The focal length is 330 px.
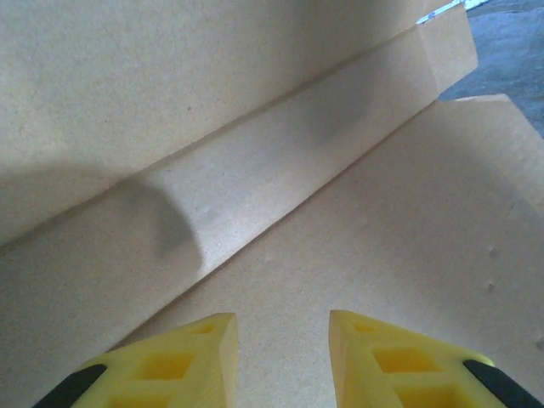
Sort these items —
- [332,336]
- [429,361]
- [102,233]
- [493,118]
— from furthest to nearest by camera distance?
[493,118]
[102,233]
[332,336]
[429,361]

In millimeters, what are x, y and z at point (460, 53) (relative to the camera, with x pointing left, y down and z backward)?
(-123, -100, -220)

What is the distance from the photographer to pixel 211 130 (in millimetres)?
131

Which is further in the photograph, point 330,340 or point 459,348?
point 330,340

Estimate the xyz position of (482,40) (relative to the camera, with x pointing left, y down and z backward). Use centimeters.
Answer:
(-25.8, -20.5, -41.2)

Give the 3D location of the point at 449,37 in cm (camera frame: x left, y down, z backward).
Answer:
(-11.0, -10.6, -20.9)

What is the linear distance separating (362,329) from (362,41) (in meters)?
0.145

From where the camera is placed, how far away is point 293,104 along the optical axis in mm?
152

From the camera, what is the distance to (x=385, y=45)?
0.587 ft

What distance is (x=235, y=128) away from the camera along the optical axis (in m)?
0.137

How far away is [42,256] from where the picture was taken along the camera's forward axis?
0.345 feet

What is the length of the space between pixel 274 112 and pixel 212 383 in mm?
111

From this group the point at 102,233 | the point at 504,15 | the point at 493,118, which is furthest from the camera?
the point at 504,15

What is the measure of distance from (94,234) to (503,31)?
1.689 ft

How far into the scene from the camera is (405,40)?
186mm

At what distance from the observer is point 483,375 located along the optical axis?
0.190 ft

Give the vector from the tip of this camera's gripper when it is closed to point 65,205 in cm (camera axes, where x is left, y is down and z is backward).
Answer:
(6.9, -3.5, -1.4)

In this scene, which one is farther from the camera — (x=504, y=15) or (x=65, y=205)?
(x=504, y=15)

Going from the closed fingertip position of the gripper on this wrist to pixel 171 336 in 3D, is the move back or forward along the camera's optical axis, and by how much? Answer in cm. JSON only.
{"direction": "back", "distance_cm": 1.7}

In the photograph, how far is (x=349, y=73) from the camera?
168 millimetres

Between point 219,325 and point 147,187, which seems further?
point 147,187

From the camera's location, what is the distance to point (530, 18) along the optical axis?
41.9 centimetres

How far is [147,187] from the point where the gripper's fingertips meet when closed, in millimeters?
69

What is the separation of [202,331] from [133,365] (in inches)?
0.71

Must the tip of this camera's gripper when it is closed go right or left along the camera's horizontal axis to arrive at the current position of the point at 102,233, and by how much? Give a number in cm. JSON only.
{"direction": "left", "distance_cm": 6.1}

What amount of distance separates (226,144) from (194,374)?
93 mm
